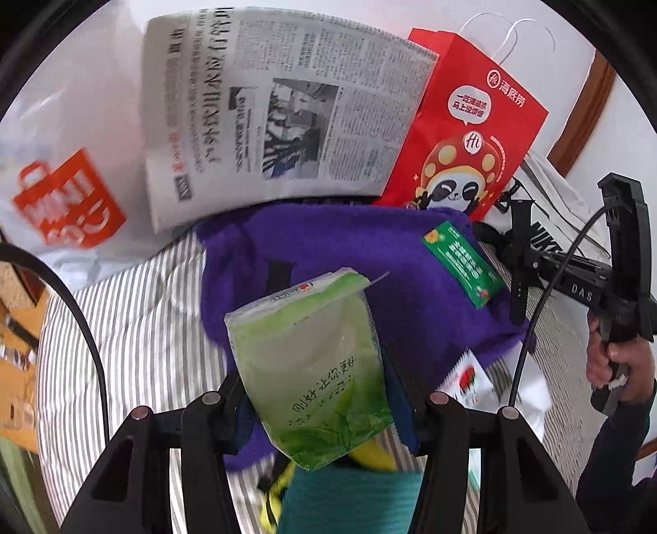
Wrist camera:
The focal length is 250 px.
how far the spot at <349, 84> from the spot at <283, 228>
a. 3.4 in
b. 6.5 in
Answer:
b
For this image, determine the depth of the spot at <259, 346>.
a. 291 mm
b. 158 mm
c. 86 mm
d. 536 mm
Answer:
c
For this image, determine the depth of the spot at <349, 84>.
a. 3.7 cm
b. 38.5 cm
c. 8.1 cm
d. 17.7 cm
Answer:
d
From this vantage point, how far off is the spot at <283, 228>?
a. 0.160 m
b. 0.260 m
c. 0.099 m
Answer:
b
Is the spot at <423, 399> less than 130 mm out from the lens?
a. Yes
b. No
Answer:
a
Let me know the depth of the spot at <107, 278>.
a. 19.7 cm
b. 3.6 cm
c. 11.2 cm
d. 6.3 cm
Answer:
a
